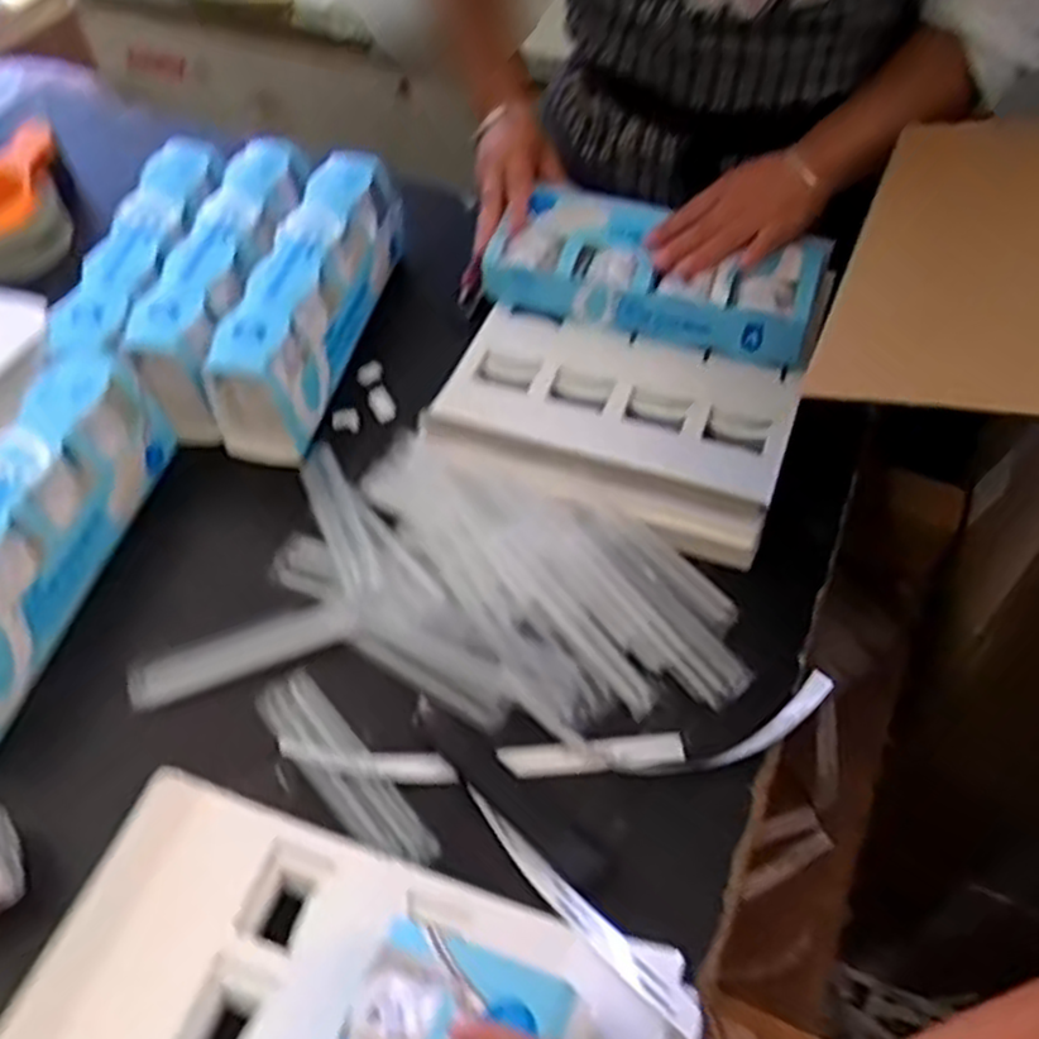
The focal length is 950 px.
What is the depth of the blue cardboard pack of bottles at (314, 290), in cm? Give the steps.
Edge pixels: (372, 155), (231, 456)
Real size ≈ 28.0 cm
Size in the image = √((372 - 231)² + (456 - 155)²) = 332 px
Distance from the camera = focal length × real size / size in the image = 950 × 28.0 / 332 = 80.1 cm
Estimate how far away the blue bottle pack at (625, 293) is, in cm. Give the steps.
Edge pixels: (487, 244), (819, 311)
Real size ≈ 29.0 cm
Size in the image = √((819 - 487)² + (311 - 244)²) = 339 px
Distance from the camera = focal length × real size / size in the image = 950 × 29.0 / 339 = 81.3 cm
